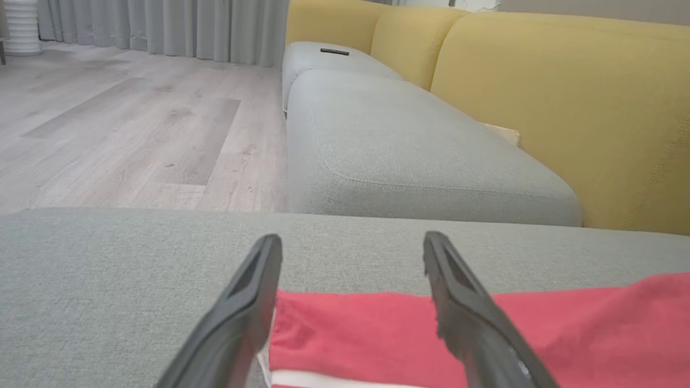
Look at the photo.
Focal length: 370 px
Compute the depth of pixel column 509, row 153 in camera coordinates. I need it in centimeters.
83.4 cm
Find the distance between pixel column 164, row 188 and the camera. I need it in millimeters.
1167 mm
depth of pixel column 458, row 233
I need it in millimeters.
436 mm
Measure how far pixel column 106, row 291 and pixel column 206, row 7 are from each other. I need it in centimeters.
358.4 cm
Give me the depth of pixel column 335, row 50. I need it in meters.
2.034 m
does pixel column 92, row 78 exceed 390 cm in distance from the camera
No
